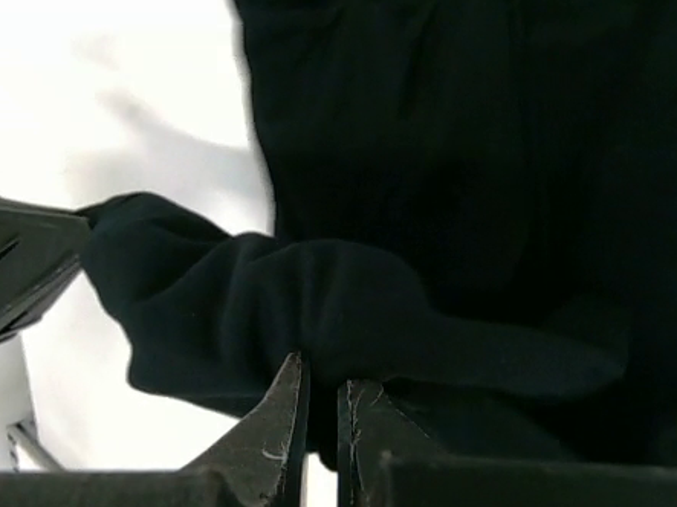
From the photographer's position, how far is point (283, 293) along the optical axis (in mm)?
171

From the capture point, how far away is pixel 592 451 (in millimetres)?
245

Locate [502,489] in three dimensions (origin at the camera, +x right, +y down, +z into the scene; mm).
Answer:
(9, 13, 33)

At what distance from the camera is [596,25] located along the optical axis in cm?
22.5

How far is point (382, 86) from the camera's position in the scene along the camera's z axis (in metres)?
0.282

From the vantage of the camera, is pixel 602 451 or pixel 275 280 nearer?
pixel 275 280

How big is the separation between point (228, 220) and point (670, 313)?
0.267m

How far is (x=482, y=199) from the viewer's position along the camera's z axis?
259 mm

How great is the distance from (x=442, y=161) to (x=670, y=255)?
9.7 cm

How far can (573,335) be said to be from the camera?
0.761ft

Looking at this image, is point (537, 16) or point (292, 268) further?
point (537, 16)

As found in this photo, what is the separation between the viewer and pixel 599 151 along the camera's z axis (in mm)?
234

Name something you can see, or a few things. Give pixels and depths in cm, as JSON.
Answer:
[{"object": "cloth", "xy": [512, 101], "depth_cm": 24.4}]

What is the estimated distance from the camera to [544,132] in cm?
24.1

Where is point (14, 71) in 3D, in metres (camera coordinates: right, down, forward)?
(-0.307, -0.173, 0.559)

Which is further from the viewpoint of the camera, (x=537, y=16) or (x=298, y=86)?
(x=298, y=86)

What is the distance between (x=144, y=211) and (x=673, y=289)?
20.8 centimetres

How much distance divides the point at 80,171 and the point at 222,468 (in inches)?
19.81
